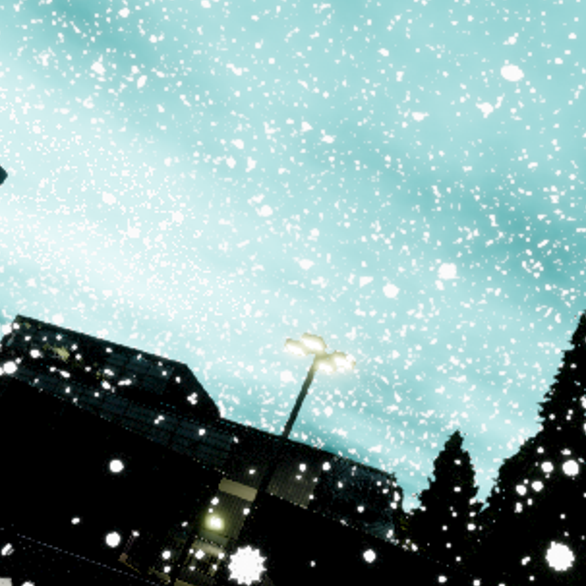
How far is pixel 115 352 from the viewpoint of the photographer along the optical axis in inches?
1300

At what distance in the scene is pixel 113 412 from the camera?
27547 mm

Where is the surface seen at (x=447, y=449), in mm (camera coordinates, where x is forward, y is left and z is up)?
(24610, -6502, -6653)

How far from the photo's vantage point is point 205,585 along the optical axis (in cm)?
2239

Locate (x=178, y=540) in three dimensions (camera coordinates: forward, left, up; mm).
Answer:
(23712, 4252, -9684)

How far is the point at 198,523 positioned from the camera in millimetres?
13926

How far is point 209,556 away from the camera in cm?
2307

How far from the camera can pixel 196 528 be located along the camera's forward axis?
13873mm

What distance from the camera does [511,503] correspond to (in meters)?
28.4

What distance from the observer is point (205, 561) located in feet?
75.4

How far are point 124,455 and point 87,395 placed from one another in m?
15.6

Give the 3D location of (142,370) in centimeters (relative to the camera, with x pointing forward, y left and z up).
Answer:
(3201, 735, -416)

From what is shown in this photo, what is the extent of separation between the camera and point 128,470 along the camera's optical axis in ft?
44.7
